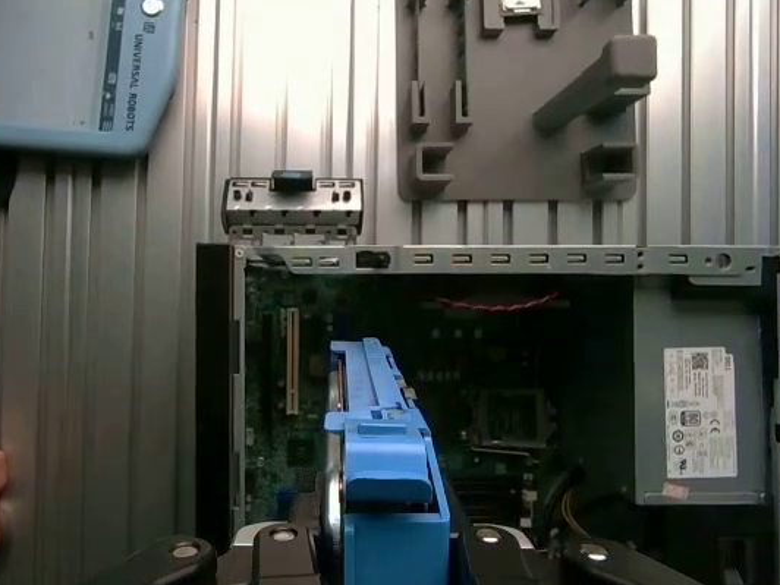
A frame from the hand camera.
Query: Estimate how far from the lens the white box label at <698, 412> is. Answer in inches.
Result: Around 13.5 in
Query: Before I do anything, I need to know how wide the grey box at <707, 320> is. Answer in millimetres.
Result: Around 79 mm
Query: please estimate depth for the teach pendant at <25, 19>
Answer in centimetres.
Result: Around 47.4 cm
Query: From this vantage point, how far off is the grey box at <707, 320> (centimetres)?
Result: Around 34.5 cm
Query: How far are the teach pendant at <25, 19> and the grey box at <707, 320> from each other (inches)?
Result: Around 21.6 in
